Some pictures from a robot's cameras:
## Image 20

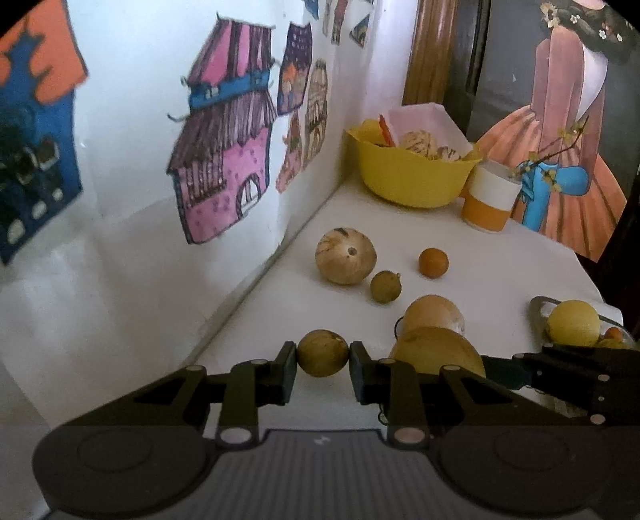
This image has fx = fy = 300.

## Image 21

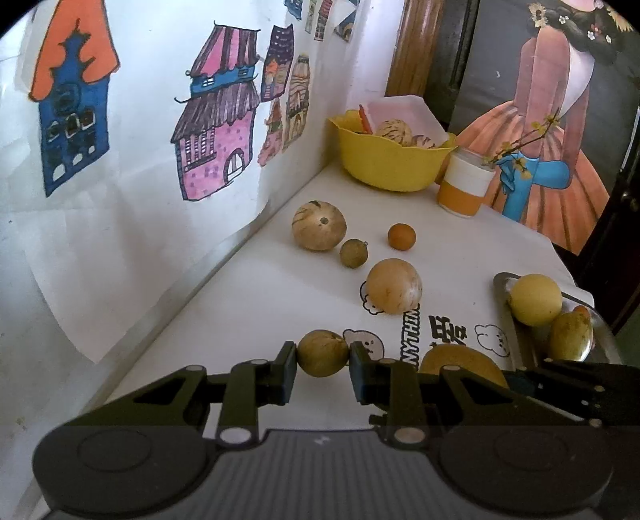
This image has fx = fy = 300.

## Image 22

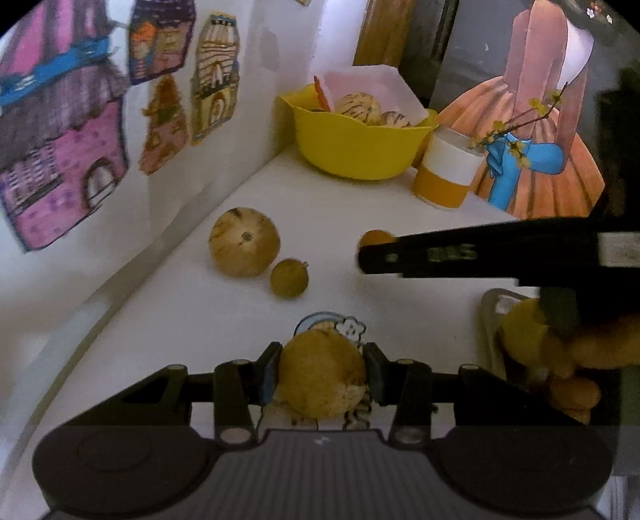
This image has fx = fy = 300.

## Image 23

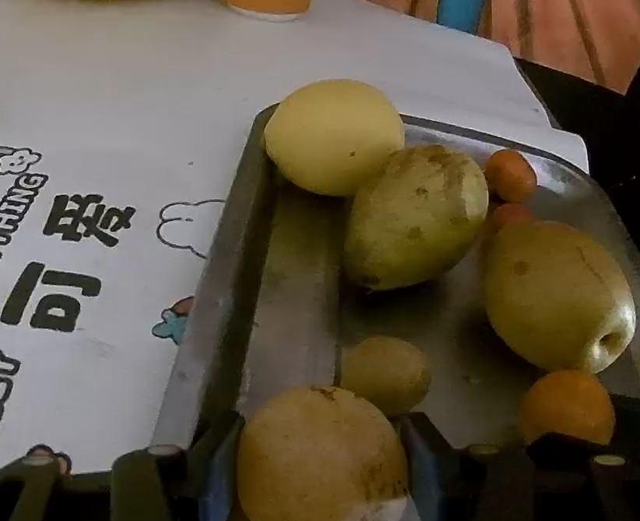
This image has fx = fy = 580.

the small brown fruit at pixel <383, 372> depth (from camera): 17.6cm.
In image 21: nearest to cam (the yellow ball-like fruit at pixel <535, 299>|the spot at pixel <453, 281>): The yellow ball-like fruit at pixel <535, 299>.
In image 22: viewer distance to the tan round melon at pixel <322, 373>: 12.8cm.
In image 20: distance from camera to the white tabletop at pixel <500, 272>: 32.5cm.
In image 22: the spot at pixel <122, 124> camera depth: 10.9cm.
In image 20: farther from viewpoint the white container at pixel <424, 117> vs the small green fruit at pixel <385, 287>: The white container.
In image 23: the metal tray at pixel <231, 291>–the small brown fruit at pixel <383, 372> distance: 6.2cm.
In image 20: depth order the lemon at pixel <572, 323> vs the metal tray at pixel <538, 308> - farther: The metal tray.
